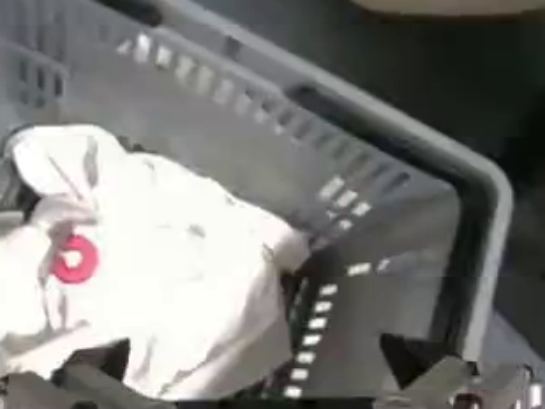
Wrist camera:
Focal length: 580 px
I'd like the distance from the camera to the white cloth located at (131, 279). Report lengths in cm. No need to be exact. 50
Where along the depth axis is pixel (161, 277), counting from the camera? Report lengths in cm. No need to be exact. 51
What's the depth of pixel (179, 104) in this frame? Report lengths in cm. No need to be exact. 46
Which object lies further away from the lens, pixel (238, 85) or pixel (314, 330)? pixel (314, 330)
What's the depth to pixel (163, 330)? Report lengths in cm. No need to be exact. 50
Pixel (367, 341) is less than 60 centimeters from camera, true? Yes.
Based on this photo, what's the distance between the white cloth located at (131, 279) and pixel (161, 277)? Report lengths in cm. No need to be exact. 3
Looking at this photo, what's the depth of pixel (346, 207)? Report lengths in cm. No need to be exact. 49
